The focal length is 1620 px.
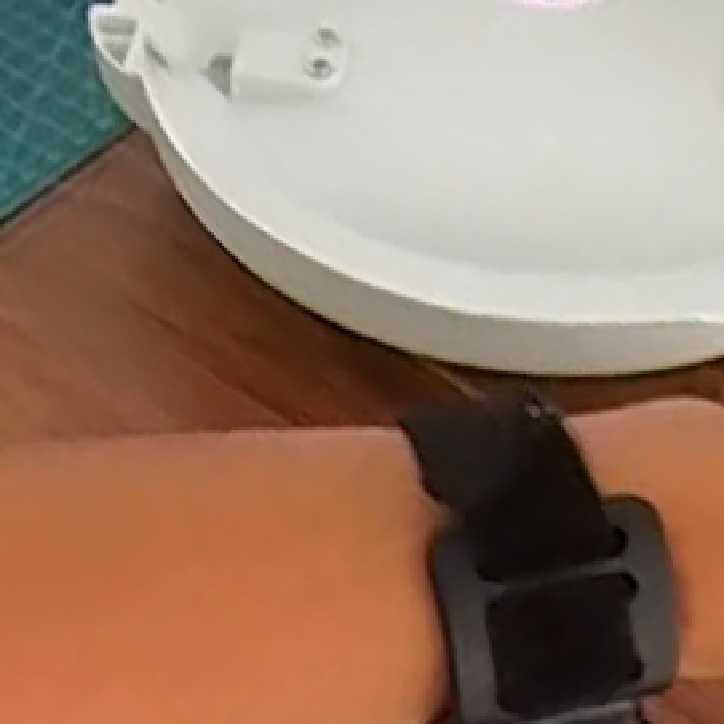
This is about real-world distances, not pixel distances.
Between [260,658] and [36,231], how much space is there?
0.245 metres

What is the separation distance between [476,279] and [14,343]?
0.128m

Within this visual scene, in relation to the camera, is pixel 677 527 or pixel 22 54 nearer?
pixel 677 527

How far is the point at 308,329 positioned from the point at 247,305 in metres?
0.020

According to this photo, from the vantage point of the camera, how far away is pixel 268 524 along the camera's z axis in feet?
0.760

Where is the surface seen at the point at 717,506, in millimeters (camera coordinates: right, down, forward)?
(52, 21, 239)

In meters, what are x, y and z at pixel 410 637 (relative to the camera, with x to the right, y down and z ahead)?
(0.007, 0.041, 0.239)

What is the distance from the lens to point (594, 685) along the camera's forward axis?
24.2 cm

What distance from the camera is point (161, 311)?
0.432 meters

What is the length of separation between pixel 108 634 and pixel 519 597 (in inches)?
2.35

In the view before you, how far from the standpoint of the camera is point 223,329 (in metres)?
0.424

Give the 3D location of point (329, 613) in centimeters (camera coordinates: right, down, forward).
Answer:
(-0.5, 3.5, 22.8)

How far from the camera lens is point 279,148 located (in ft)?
1.367

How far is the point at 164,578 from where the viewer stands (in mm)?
225

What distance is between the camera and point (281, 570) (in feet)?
0.748

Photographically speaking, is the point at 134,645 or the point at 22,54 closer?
the point at 134,645

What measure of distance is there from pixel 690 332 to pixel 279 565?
0.153 meters

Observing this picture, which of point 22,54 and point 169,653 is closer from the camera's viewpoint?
point 169,653

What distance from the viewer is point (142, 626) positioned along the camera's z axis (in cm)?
22.2

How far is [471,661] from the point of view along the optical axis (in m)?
0.237
